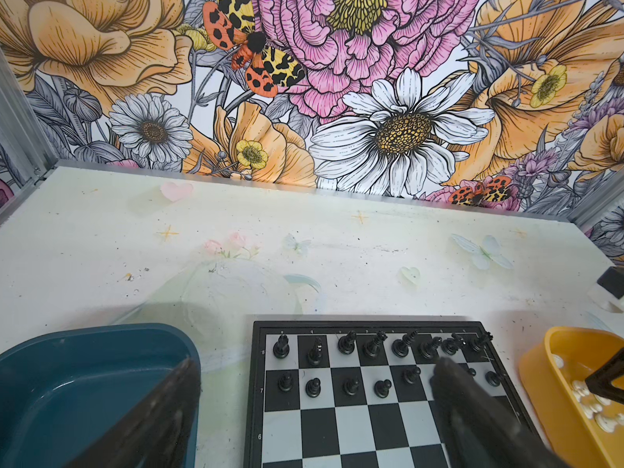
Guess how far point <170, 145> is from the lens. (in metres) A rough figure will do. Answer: about 0.48 m
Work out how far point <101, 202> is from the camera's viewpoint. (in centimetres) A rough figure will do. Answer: about 42 cm
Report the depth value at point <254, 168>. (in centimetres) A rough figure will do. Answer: about 53 cm
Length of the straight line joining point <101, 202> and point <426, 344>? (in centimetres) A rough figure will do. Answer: about 51 cm
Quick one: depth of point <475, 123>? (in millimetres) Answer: about 485 mm
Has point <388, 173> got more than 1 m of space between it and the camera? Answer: no
